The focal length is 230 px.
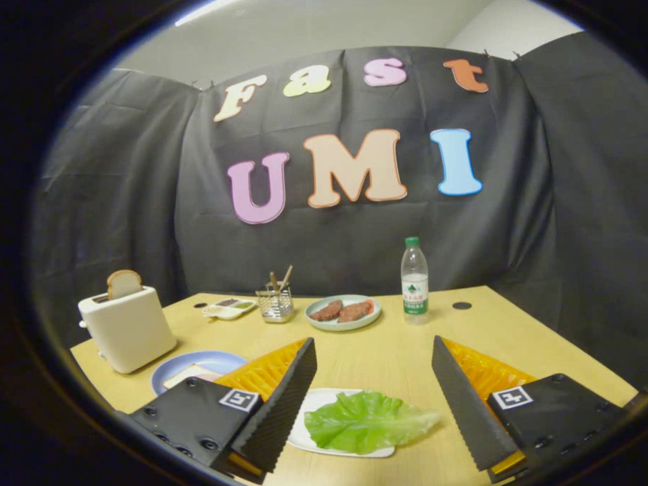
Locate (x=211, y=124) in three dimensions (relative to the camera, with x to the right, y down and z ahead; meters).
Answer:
(-0.691, -0.751, 1.058)

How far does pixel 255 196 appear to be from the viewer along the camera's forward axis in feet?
3.270

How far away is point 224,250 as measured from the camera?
103.6 cm

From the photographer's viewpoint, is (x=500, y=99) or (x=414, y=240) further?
(x=500, y=99)

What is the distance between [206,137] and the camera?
105.9cm

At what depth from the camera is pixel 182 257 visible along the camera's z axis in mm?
1057

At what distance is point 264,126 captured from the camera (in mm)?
968

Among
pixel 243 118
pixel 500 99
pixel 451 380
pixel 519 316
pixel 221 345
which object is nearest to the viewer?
pixel 451 380

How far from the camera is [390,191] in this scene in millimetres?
837

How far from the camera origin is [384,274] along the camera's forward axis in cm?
86.9

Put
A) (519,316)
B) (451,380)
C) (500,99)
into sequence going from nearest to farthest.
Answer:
(451,380)
(519,316)
(500,99)

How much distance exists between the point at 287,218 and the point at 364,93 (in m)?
0.724

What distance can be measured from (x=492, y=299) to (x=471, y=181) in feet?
1.698

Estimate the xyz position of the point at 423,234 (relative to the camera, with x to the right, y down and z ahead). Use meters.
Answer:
(0.364, -0.037, 0.811)

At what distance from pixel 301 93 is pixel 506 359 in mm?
1322

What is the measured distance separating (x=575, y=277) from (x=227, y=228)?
1.527 meters

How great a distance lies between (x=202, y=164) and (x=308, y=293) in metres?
0.930

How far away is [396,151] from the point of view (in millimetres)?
821

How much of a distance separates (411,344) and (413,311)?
0.340 feet

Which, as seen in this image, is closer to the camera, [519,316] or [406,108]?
[519,316]

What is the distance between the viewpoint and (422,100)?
769mm

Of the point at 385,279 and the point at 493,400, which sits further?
the point at 385,279

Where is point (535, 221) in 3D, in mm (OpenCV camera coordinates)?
(809, -108, 636)
